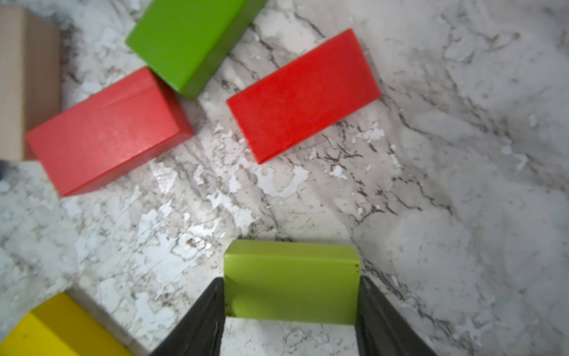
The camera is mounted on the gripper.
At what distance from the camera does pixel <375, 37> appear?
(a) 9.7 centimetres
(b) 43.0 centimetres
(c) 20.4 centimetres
a

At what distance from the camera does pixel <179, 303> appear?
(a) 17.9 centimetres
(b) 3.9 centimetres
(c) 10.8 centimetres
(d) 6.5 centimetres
c

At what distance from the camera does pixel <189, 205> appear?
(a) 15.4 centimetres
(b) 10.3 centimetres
b

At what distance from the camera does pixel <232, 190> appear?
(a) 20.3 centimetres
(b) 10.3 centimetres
b

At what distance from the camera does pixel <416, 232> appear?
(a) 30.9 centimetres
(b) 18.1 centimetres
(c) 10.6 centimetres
c

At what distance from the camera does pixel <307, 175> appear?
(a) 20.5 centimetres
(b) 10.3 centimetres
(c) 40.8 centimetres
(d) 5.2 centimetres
b

